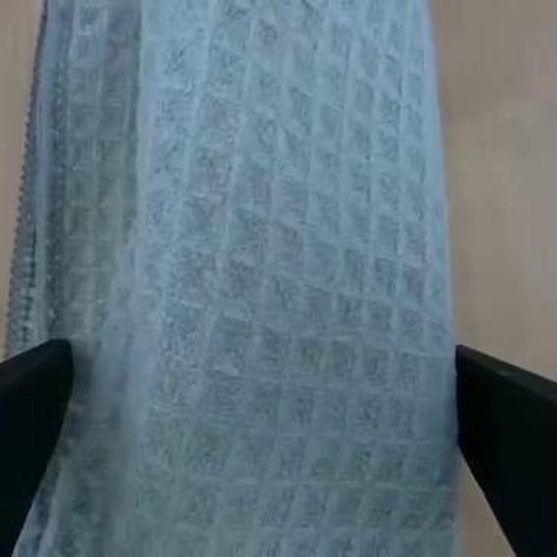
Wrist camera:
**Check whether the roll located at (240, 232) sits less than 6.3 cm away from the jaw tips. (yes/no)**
Yes.

